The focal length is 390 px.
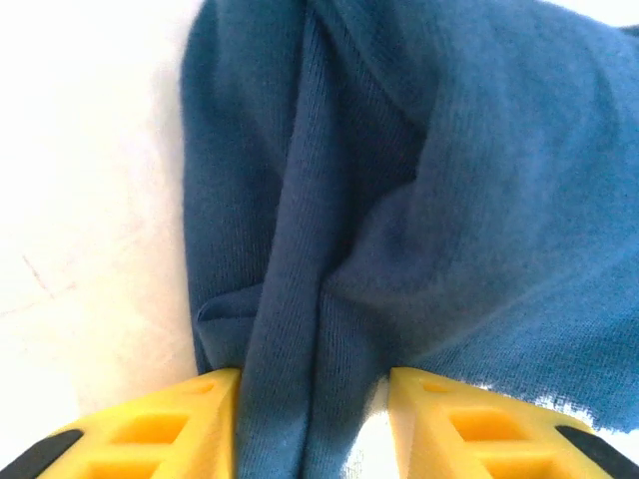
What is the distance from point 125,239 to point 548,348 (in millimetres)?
96

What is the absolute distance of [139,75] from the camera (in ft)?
0.233

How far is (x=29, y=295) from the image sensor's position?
2.88 inches

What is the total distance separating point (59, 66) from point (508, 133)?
80mm

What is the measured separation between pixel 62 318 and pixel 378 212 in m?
0.066

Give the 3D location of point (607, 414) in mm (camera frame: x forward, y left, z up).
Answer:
(89, -67, -40)

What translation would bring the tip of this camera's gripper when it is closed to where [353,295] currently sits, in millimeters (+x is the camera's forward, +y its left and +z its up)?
(-15, -7, 24)

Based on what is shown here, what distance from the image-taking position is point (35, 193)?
69mm

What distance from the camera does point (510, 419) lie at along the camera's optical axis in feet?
0.220

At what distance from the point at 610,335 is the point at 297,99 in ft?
0.289

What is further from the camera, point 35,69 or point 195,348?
point 195,348

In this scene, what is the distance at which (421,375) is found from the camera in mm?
83

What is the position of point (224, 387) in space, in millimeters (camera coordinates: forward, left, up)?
(78, 18, -29)

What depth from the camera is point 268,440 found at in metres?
0.078

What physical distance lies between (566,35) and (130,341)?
111 millimetres

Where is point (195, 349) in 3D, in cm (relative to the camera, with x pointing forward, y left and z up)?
(8.8, 2.7, -2.5)

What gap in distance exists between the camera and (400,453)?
0.277 feet

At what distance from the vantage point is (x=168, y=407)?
0.071m

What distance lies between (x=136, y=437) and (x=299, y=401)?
0.030m

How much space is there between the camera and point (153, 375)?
0.087 metres

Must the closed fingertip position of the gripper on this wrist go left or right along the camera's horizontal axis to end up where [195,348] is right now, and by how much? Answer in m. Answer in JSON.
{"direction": "left", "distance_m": 0.028}

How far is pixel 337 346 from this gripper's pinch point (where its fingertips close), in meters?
0.021
